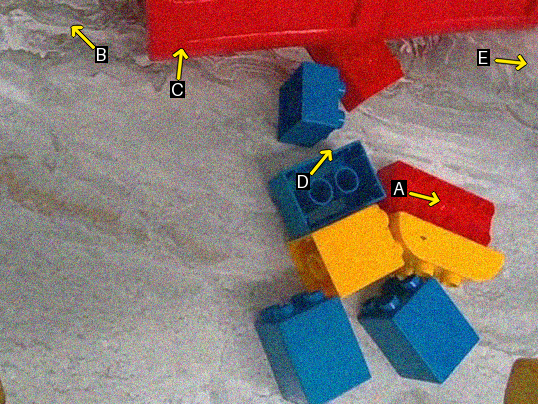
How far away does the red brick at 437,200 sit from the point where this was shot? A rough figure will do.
Along the camera's viewing axis, the red brick at 437,200 is 10 in out.
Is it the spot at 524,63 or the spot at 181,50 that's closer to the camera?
Weighing the spot at 524,63 against the spot at 181,50 for camera distance, the nearer is the spot at 181,50.
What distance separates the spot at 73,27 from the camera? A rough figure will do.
The spot at 73,27 appears at a camera distance of 9 in.
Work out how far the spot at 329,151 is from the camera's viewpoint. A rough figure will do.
The image puts the spot at 329,151 at a depth of 10 in.
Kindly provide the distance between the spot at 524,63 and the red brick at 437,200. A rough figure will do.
The spot at 524,63 and the red brick at 437,200 are 6 in apart.
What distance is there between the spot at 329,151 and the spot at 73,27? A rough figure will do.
The direct distance between the spot at 329,151 and the spot at 73,27 works out to 5 in.
